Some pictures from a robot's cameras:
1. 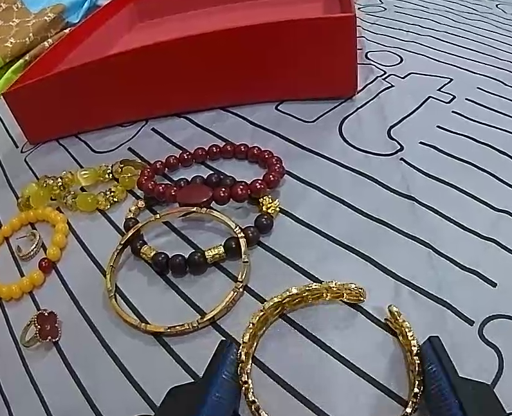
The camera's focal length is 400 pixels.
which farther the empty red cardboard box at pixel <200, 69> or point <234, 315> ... the empty red cardboard box at pixel <200, 69>
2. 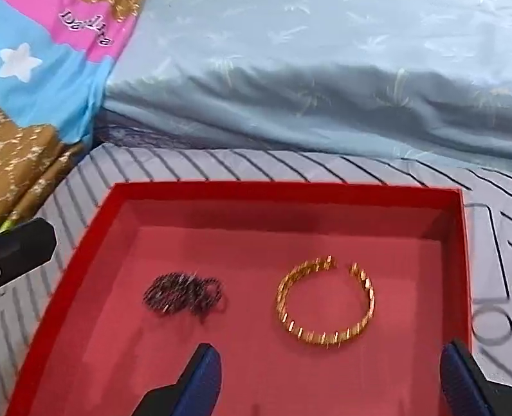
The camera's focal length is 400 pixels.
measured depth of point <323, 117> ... 38.5 cm
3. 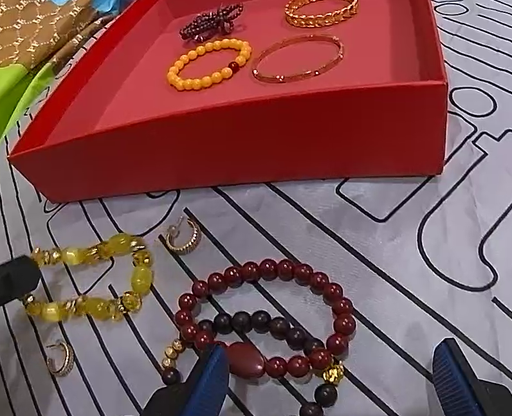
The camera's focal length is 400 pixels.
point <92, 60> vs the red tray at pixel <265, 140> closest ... the red tray at pixel <265, 140>
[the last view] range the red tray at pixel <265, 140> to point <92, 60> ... 19.6 cm
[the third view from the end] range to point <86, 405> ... 12.4 cm
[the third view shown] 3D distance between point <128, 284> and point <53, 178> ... 8.7 cm
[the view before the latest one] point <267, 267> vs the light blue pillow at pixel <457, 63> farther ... the light blue pillow at pixel <457, 63>
